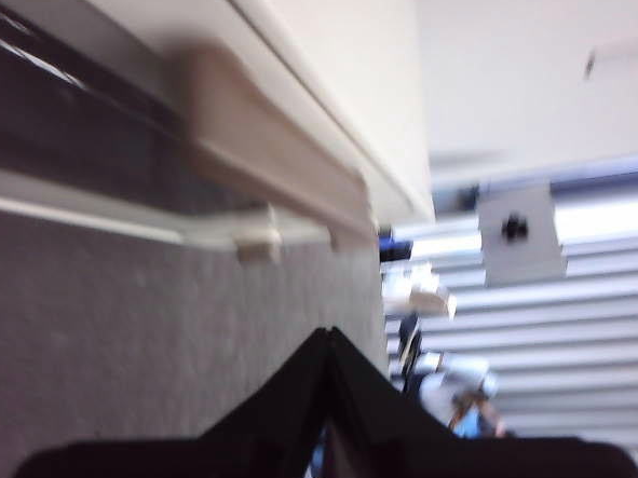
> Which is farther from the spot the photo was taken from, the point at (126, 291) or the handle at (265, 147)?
point at (126, 291)
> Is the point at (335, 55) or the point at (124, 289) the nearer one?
point at (335, 55)
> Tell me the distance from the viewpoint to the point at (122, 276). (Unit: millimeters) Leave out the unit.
341
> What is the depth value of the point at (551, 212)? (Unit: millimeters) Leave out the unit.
1420
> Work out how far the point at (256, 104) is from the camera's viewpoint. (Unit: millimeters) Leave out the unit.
129
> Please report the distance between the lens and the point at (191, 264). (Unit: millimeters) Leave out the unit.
419
